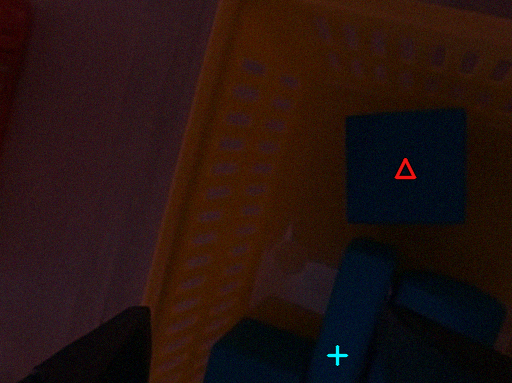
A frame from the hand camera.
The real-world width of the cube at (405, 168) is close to 3cm.
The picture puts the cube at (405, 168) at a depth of 14cm.
